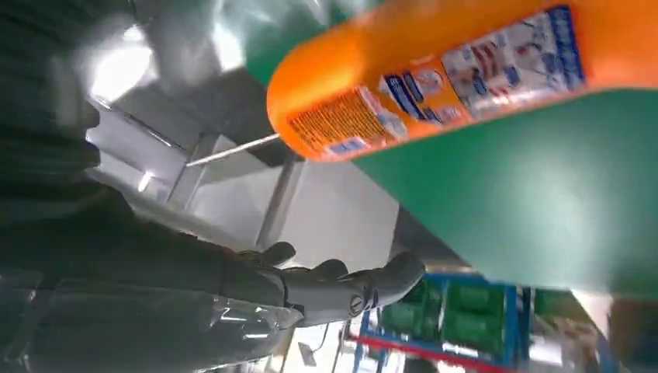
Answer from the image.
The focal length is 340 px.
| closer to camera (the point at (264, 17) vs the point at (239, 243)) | the point at (264, 17) |
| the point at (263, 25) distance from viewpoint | 0.228 meters |
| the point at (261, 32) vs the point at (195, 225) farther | the point at (195, 225) |
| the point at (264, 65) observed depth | 0.264 meters |
